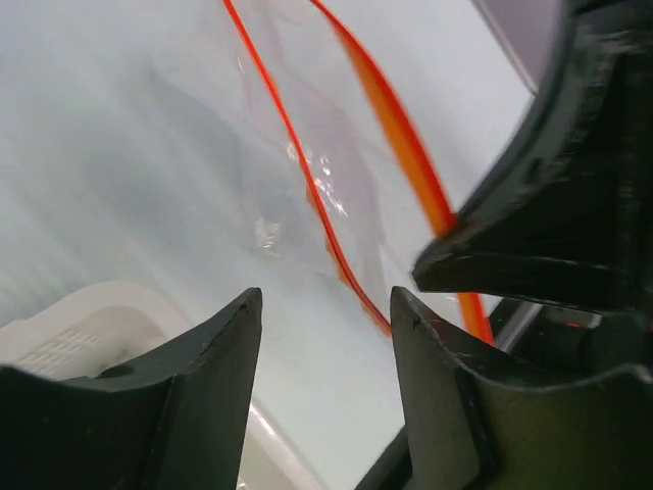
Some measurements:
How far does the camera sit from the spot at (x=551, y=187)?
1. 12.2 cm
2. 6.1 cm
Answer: 1
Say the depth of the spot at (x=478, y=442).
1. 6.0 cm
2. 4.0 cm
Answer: 1
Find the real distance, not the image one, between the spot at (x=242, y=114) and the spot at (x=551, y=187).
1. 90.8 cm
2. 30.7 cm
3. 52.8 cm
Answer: 2
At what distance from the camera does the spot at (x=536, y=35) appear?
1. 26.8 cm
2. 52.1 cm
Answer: 2
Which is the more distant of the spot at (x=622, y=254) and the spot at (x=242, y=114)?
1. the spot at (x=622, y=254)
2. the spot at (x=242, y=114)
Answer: 2
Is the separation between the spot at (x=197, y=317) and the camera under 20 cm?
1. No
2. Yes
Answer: 1
